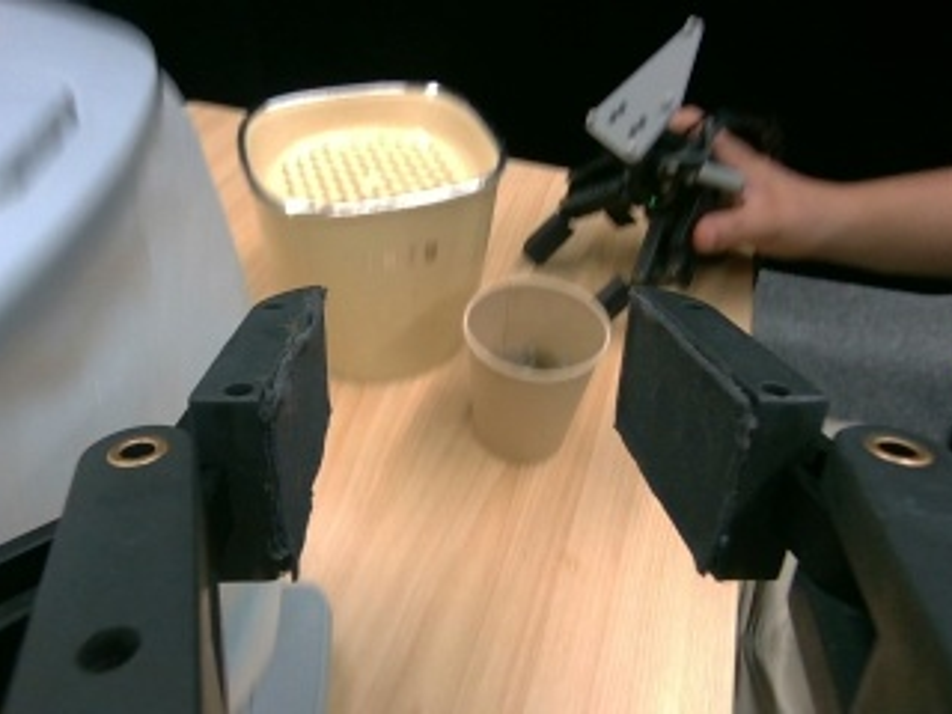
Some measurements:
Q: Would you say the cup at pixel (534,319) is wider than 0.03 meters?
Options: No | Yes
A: Yes
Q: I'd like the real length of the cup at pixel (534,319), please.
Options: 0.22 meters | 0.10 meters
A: 0.10 meters
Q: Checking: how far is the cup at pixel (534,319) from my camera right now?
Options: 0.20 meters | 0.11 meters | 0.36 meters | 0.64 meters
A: 0.36 meters
